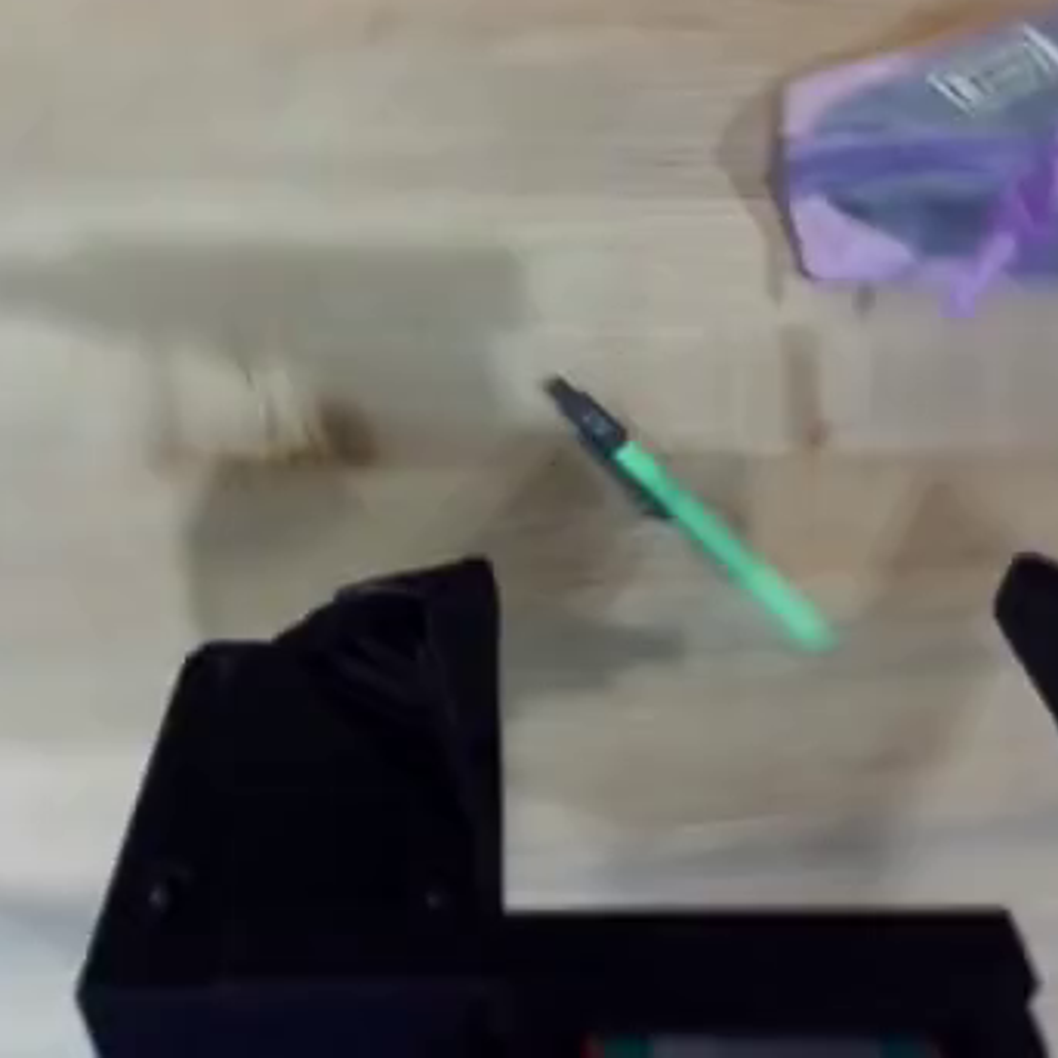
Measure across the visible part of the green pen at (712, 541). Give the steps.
Physical size ≈ 14.3 cm
Edges: (544, 384), (823, 645)
Size in the image = √((823 - 544)² + (645 - 384)²) = 382 px
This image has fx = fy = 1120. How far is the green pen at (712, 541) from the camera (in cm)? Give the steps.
Depth = focal length × physical size / size in the image = 1120 × 14.3 / 382 = 41.9 cm
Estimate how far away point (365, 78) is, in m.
0.366
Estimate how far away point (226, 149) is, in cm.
35.8
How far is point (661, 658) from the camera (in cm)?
41.0
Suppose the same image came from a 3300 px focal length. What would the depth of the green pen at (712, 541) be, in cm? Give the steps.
Depth = focal length × physical size / size in the image = 3300 × 14.3 / 382 = 123.5 cm
